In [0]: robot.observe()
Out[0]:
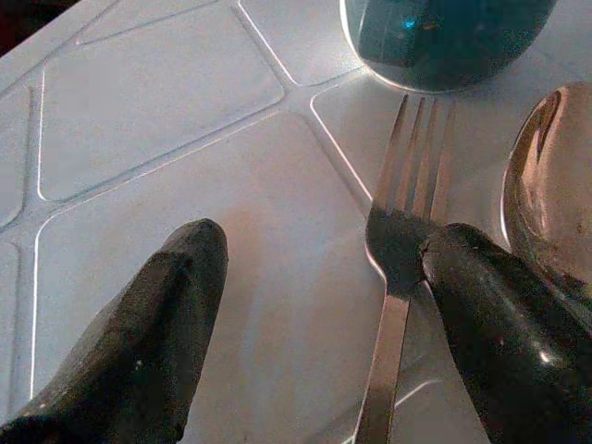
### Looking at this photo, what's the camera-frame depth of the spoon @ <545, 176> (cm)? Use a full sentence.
From the lens, the spoon @ <545, 176> is about 10.3 centimetres away.

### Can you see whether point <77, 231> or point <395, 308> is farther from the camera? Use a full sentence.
Measured from the camera, the farther of point <77, 231> and point <395, 308> is point <77, 231>.

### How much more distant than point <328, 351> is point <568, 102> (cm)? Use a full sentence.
The front-to-back separation from point <328, 351> back to point <568, 102> is 2.4 centimetres.

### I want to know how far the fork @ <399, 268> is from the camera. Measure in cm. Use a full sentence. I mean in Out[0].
The distance from the camera to the fork @ <399, 268> is 10.1 centimetres.

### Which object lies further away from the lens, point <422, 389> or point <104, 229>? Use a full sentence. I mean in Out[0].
Looking at point <422, 389> and point <104, 229>, the one further back is point <104, 229>.

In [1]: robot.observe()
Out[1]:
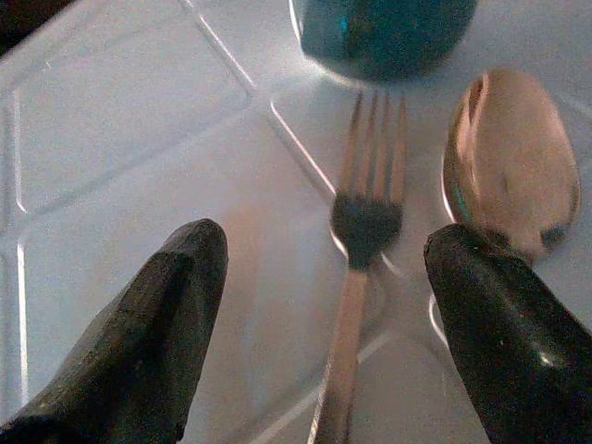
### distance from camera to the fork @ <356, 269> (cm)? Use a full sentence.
The picture puts the fork @ <356, 269> at a depth of 10.6 centimetres.

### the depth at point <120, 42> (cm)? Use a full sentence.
The distance from the camera to point <120, 42> is 20.0 centimetres.

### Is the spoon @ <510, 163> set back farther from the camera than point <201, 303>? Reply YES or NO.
YES

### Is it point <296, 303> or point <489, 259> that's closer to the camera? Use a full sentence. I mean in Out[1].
Measured from the camera, the closer of point <296, 303> and point <489, 259> is point <489, 259>.

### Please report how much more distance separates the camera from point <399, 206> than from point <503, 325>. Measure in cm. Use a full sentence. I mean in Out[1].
The extra depth of point <399, 206> over point <503, 325> is 5.0 centimetres.

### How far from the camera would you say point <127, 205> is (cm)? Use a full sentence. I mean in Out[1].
The depth of point <127, 205> is 12.9 centimetres.

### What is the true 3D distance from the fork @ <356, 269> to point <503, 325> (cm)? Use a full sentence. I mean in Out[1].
The fork @ <356, 269> and point <503, 325> are 4.5 centimetres apart.

